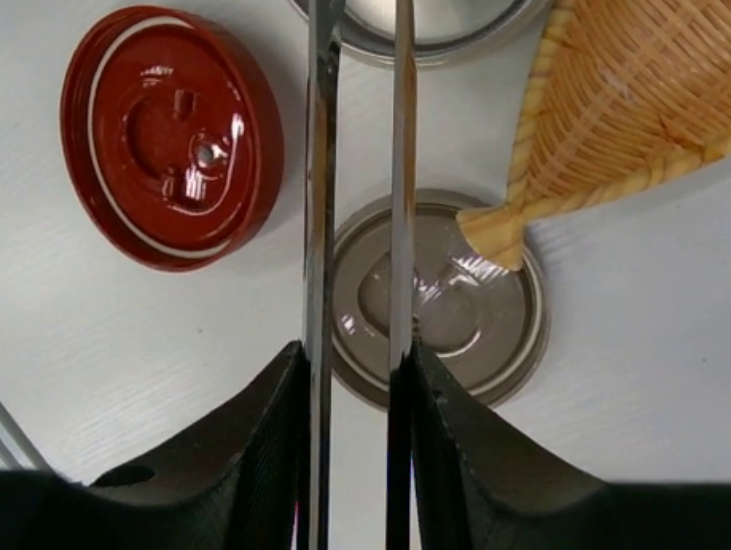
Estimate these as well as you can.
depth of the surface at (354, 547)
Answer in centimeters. 38.3 centimetres
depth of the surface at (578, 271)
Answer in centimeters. 29.2 centimetres
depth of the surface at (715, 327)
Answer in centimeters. 28.9 centimetres
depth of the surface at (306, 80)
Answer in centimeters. 28.4 centimetres
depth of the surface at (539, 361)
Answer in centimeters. 30.2 centimetres
